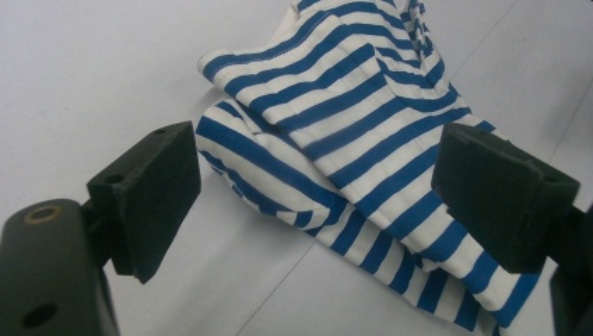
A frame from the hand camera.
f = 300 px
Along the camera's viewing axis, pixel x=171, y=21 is 218mm out.
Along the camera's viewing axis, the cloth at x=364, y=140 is 169mm out.
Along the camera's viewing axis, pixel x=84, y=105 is 181mm out.
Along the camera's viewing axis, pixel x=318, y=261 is 165mm out.
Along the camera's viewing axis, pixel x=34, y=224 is 61mm out.
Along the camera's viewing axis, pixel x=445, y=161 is 93mm out.
